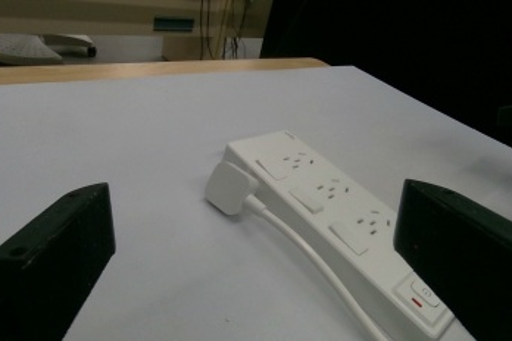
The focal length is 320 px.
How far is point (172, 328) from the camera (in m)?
0.180
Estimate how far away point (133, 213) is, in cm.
24.1
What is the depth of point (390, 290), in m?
0.205
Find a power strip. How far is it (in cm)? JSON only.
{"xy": [343, 221], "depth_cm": 24.9}
